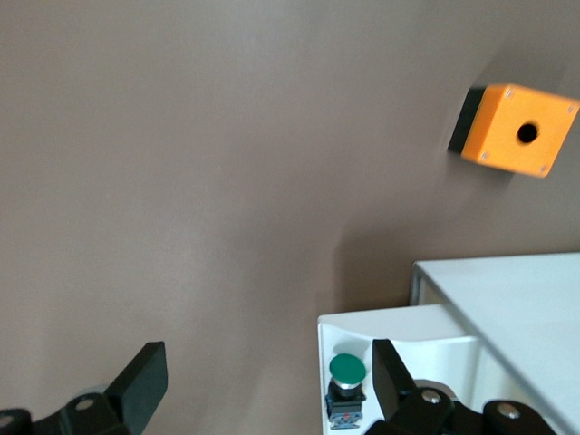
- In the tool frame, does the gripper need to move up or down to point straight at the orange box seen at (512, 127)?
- Up
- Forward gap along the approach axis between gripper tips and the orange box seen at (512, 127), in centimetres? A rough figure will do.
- 18 centimetres
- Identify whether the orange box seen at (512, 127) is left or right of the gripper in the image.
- Right
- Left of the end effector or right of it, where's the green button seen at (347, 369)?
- Right
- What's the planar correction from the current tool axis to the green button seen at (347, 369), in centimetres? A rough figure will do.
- Right: 7 centimetres, down: 12 centimetres
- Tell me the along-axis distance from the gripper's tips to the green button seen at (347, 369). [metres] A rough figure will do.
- 0.18 metres
